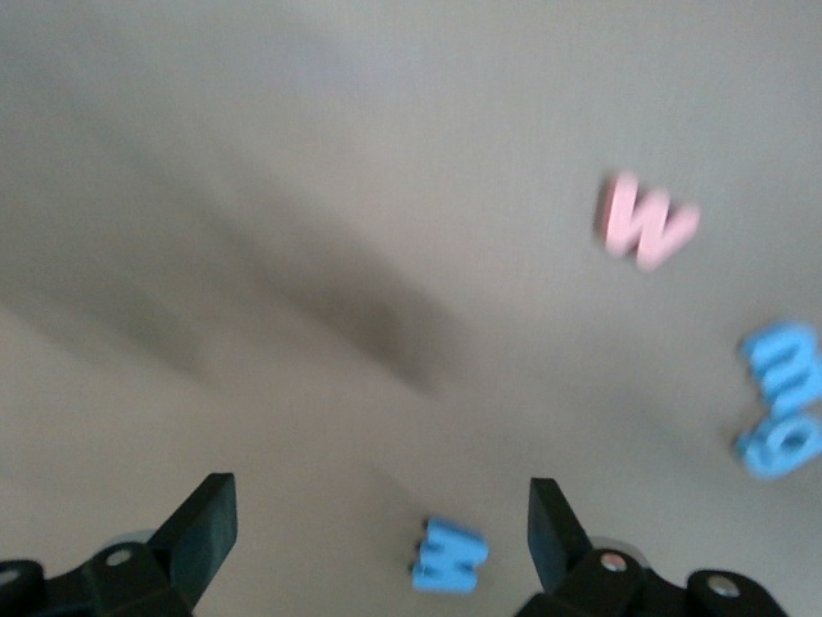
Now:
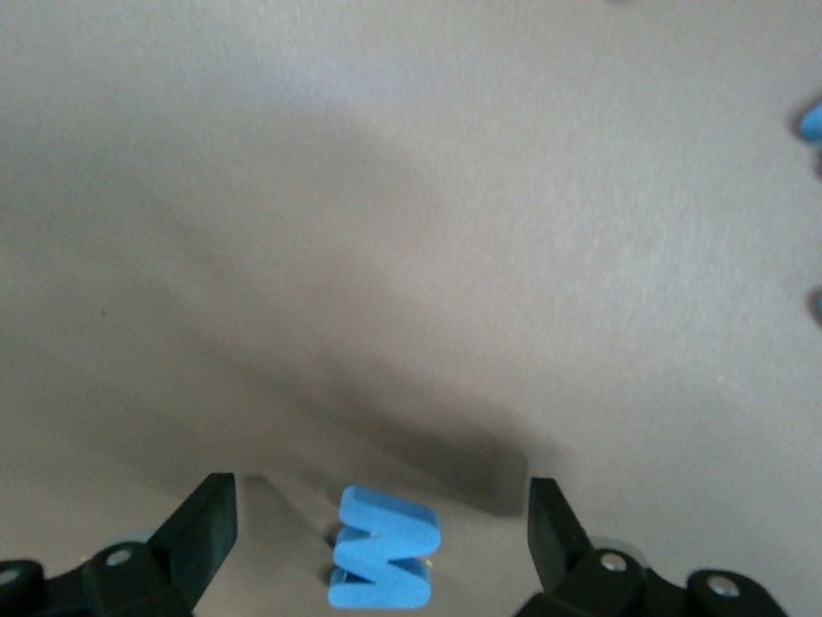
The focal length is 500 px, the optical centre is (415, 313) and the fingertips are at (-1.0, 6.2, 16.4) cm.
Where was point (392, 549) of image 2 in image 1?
[457, 559]
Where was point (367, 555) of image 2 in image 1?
[441, 561]
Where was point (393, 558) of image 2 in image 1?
[457, 564]
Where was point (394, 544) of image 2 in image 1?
[459, 556]
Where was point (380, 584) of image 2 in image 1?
[447, 578]
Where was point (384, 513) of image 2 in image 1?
[453, 537]
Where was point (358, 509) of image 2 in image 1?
[439, 535]
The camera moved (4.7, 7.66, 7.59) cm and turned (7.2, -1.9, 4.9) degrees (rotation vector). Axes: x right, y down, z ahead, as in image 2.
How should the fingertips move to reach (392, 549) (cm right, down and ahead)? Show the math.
In image 1: (457, 559)
Lens distortion: small
Without the rotation = (457, 559) rotated by (-7.2, 1.9, -4.9) degrees = (503, 638)
Shift in x = 503 − 392 = 111 px
Pixels from centre = 503 − 415 = 88 px
Depth = (focal length × move right − pixels from centre × move ahead) / shift = (500 × 4.7 − 88 × 7.59) / 111 = (2350 − 667.92) / 111 = 1682.08 / 111 = 15.2 cm
Right of the camera = (x − centre x) × depth / focal length = (392 − 415) × 15.2 / 500 = -0.7 cm
Down from the camera = (y − centre y) × depth / focal length = (549 − 313) × 15.2 / 500 = 7.2 cm
Offset = (right, down, depth) − fingertips = (-0.7, 7.2, 15.2) − (-1.0, 6.2, 16.4) = (0.3, 1.0, -1.2) cm
If I closed now, would that point be between the fingertips? yes
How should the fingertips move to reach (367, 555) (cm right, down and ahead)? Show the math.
In image 1: (441, 561)
Lens distortion: small
Without the rotation = (441, 561) rotated by (-7.2, 1.9, -4.9) degrees = (486, 642)
Shift in x = 486 − 367 = 119 px
Pixels from centre = 486 − 415 = 71 px
Depth = (focal length × move right − pixels from centre × move ahead) / shift = (500 × 4.7 − 71 × 7.59) / 119 = (2350 − 538.89) / 119 = 1811.11 / 119 = 15.2 cm
Right of the camera = (x − centre x) × depth / focal length = (367 − 415) × 15.2 / 500 = -1.5 cm
Down from the camera = (y − centre y) × depth / focal length = (555 − 313) × 15.2 / 500 = 7.4 cm
Offset = (right, down, depth) − fingertips = (-1.5, 7.4, 15.2) − (-1.0, 6.2, 16.4) = (-0.5, 1.2, -1.2) cm
If I closed now, would that point be between the fingertips? maybe
